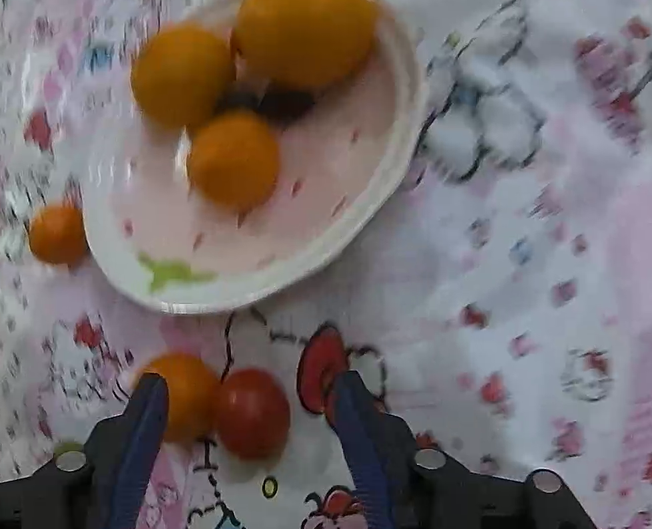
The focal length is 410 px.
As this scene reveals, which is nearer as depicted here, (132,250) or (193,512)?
(193,512)

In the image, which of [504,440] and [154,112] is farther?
[154,112]

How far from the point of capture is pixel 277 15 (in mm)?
148

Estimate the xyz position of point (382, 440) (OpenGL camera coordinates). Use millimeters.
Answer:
(14, -39, -86)

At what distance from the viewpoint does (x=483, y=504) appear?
70 mm

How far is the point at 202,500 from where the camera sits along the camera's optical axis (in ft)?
0.54

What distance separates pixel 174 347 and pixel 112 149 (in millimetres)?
132

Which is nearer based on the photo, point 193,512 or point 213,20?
point 193,512

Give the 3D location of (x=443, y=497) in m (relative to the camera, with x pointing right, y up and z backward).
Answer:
(0.024, -0.043, -0.067)

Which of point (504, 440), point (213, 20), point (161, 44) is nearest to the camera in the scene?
point (504, 440)

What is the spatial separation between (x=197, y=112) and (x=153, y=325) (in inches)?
4.62

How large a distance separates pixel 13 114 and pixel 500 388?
42.3cm

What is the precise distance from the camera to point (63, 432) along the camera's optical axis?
203 millimetres

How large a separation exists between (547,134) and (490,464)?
0.397 feet

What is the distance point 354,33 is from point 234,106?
7.7 cm

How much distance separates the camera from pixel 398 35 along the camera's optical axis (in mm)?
157

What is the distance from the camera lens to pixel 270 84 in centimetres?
19.6

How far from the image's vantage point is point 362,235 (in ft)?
0.55

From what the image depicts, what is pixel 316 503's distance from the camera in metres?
0.14

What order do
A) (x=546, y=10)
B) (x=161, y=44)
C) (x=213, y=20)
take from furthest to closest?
(x=213, y=20) > (x=161, y=44) > (x=546, y=10)

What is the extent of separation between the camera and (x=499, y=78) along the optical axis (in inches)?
5.88

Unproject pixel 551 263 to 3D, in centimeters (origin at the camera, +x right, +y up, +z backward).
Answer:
(8.1, 0.1, -13.1)

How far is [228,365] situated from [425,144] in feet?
0.43
